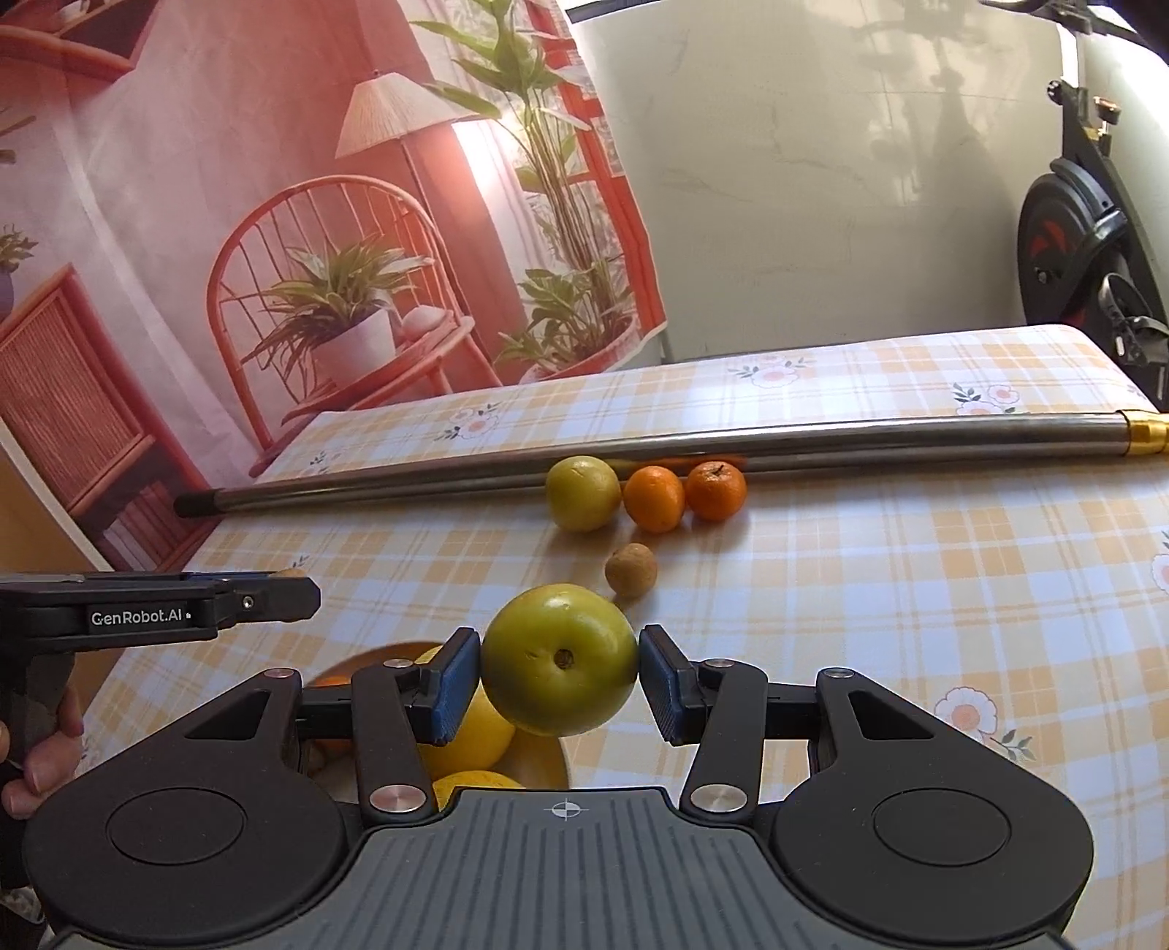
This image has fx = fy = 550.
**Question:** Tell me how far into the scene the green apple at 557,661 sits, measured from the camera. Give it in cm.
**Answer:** 12.5 cm, roughly.

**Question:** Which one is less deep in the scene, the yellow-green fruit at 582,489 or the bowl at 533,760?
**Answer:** The closer one is the bowl.

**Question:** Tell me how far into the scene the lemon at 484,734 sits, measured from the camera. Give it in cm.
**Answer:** Looks like 21.0 cm.

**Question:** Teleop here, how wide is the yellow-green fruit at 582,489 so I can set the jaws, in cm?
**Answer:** Best guess: 4.4 cm.

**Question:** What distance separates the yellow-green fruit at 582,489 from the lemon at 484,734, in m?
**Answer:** That's roughly 0.157 m.

